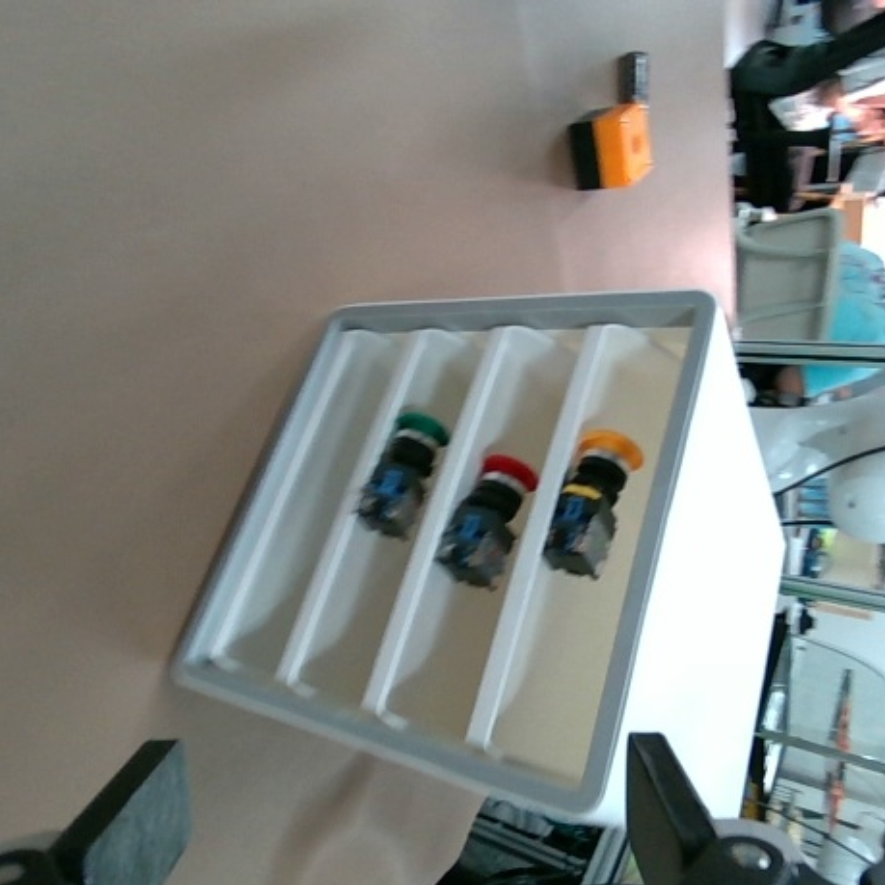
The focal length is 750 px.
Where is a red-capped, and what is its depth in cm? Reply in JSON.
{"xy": [488, 517], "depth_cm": 44.0}
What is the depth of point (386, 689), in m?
0.40
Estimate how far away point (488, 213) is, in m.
0.73
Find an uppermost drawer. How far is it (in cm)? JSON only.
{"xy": [652, 581], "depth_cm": 35.1}
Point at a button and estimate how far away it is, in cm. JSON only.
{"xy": [590, 494], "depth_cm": 40.3}
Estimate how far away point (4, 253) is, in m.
0.37
